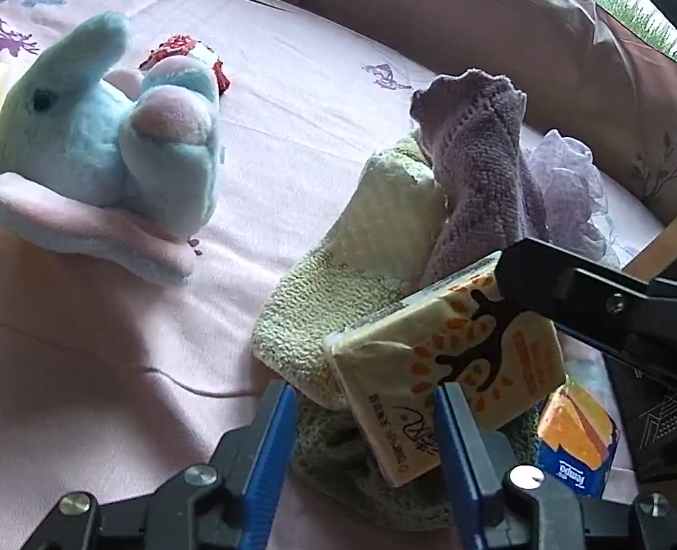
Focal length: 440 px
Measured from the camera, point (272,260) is 19.8 centimetres away.
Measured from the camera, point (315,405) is 14.7 centimetres away.
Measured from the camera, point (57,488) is 10.3 centimetres away.
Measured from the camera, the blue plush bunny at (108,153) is 13.2 centimetres away.
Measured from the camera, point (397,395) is 12.4 centimetres away.
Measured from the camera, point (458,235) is 15.8 centimetres away.
